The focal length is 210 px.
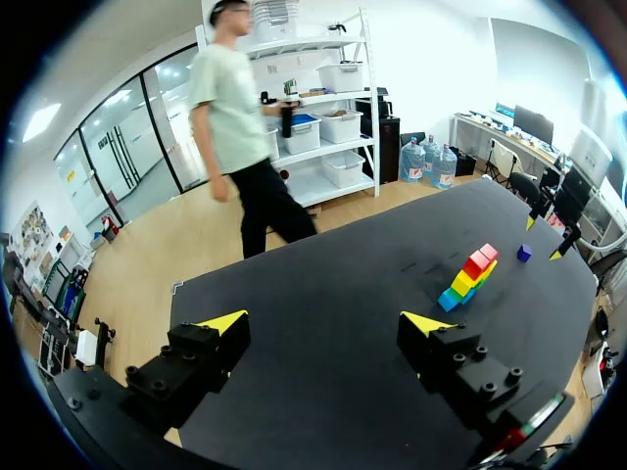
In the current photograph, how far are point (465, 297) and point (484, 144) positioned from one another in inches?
124.36

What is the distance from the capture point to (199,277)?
0.435 meters

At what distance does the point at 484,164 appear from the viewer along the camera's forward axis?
220.5cm

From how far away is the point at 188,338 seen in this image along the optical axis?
0.062m

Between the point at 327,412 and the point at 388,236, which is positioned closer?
the point at 327,412

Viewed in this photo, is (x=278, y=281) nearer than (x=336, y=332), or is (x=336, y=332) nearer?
(x=336, y=332)

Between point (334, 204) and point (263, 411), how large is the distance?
5.637 feet

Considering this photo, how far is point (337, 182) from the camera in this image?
1.691 m

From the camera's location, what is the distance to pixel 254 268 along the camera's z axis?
441 mm

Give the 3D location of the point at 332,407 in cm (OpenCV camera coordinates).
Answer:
(1.4, 24.5, 22.6)

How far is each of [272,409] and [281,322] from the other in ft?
0.524

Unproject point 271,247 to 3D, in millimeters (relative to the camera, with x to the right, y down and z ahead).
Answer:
(-387, 60, 1539)

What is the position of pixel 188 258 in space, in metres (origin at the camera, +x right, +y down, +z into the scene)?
(-1.167, 0.171, 1.519)

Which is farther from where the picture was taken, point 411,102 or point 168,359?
point 411,102

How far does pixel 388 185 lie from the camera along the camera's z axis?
78.14 inches

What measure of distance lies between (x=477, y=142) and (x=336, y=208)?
2590 millimetres

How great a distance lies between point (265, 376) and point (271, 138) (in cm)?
133.6

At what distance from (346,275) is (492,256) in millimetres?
276

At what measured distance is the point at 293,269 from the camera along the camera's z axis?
1.405 feet

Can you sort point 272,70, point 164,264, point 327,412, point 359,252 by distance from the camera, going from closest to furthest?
point 327,412 < point 359,252 < point 272,70 < point 164,264

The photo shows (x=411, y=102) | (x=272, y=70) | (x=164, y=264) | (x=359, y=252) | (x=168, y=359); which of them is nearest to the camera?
(x=168, y=359)

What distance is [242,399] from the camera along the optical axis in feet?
0.775

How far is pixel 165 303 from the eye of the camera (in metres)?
1.185
